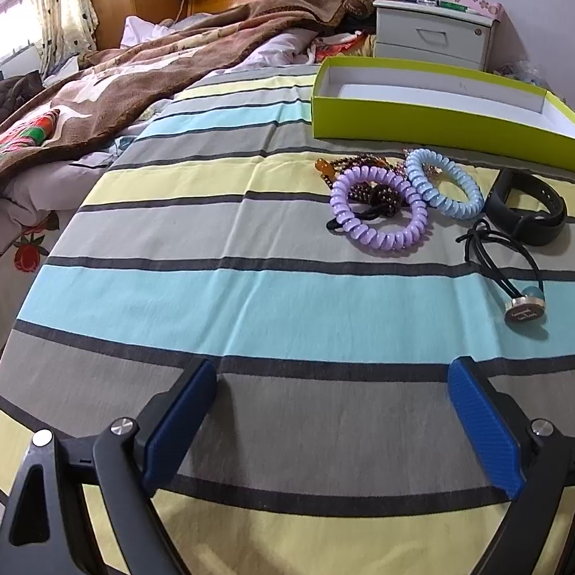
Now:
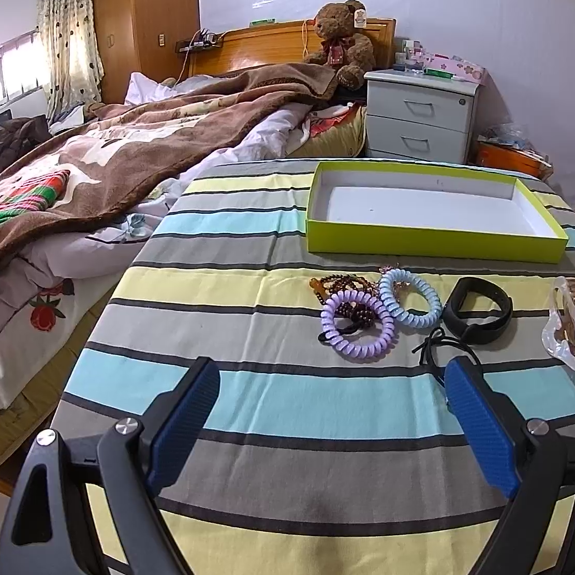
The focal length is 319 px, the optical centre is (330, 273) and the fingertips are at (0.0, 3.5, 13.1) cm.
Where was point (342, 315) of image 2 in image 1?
[358, 201]
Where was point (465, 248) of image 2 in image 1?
[500, 143]
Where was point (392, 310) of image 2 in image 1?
[423, 192]
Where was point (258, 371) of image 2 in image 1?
[243, 269]
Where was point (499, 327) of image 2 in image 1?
[555, 226]
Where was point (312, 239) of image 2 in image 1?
[318, 125]
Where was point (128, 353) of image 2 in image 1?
[87, 262]
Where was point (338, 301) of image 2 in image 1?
[353, 178]
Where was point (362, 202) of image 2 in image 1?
[376, 96]
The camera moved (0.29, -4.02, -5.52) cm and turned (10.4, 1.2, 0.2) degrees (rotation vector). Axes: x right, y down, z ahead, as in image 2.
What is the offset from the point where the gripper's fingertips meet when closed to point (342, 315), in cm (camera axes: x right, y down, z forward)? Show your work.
Match in image 1: (358, 201)
Lens distortion: small
Without the rotation = (358, 201) rotated by (-10.4, -1.2, -0.2) degrees = (351, 260)
Parallax in y = 260 - 315 = -55 px
Pixels from centre = 260 - 273 = -13 px
Depth = (focal length · move down - pixels from centre · move ahead) / parallax = (319 · (-4.02) - (-13) · (-5.52)) / (-55) = (-1282.38 - 71.76) / (-55) = -1354.14 / (-55) = 24.6 cm
Right of the camera = (x - centre x) · depth / focal length = (342 - 330) · 24.6 / 319 = 0.9 cm
Down from the camera = (y - centre y) · depth / focal length = (315 - 273) · 24.6 / 319 = 3.2 cm
From the fingertips = (right, down, depth) - fingertips = (0.9, 3.2, 24.6) - (0.0, 3.5, 13.1) = (0.9, -0.3, 11.5) cm
Would closing now pinch that exact spot? no
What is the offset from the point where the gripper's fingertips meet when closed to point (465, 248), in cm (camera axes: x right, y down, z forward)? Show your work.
Match in image 1: (500, 143)
Lens distortion: too large to triangulate
Depth by eye ≈ 28.6 cm
Right of the camera ≈ 12.9 cm
Down from the camera ≈ -2.4 cm
From the fingertips = (right, down, depth) - fingertips = (12.9, -2.4, 28.6) - (0.0, 3.5, 13.1) = (12.9, -5.9, 15.5) cm
Would closing now pinch that exact spot? no
